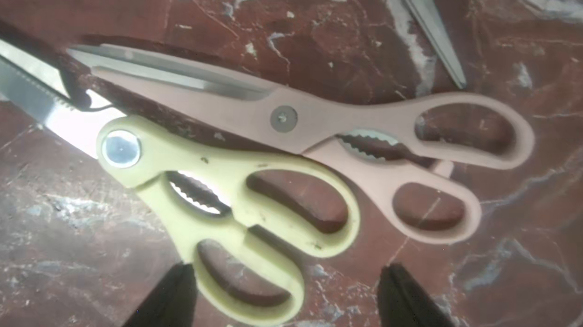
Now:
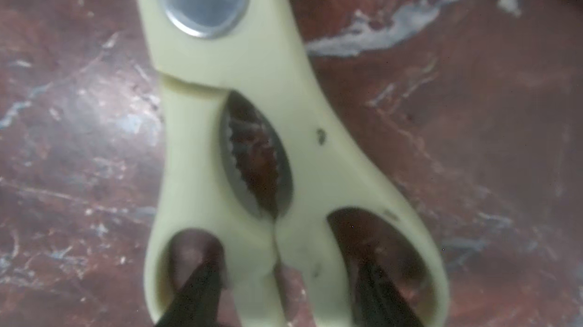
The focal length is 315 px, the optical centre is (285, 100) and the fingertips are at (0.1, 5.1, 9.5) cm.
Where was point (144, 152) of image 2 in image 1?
[43, 226]
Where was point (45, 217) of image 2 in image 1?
out of view
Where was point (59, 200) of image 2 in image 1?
out of view
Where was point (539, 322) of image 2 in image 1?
[304, 310]
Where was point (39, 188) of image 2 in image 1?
out of view
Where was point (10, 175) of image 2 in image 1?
out of view
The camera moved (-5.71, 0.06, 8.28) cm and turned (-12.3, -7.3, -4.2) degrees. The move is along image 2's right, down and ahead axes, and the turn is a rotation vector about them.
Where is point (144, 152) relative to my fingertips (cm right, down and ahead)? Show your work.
Same point in image 1: (43, 226)
Lens distortion: small
Without the rotation = (43, 226) rotated by (12.3, 7.3, 4.2) degrees = (106, 132)
Shift in x = 106 - 144 = -38 px
Pixels from centre = 106 - 285 = -179 px
Depth = (focal length · move right - pixels from centre · move ahead) / shift = (315 · (-5.71) - (-179) · 8.28) / (-38) = (-1798.65 - (-1482.12)) / (-38) = -316.53 / (-38) = 8.3 cm
Right of the camera = (x - centre x) · depth / focal length = (144 - 285) · 8.3 / 315 = -3.7 cm
Down from the camera = (y - centre y) · depth / focal length = (152 - 100) · 8.3 / 315 = 1.4 cm
From the fingertips = (right, down, depth) - fingertips = (-3.7, 1.4, 8.3) - (0.1, 5.1, 9.5) = (-3.8, -3.7, -1.2) cm
If I closed now, would that point be between the fingertips? no
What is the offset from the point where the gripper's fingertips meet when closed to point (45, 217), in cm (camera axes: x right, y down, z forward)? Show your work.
Same point in image 1: out of view, so can't triangulate
Depth by eye ≈ 8.9 cm
Right of the camera ≈ -6.8 cm
Down from the camera ≈ 3.1 cm
From the fingertips = (right, down, depth) - fingertips = (-6.8, 3.1, 8.9) - (0.1, 5.1, 9.5) = (-6.9, -2.0, -0.6) cm
If I closed now, would that point be between the fingertips? no
